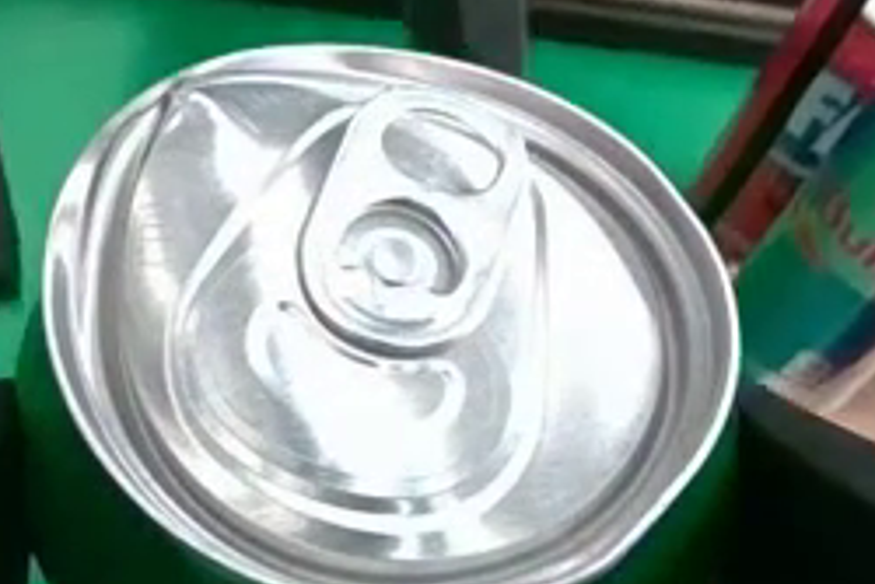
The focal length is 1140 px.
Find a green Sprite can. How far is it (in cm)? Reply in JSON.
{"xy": [379, 361], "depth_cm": 8.6}
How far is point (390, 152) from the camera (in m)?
0.096
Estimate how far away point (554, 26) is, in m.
0.533
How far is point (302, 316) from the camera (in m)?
0.088
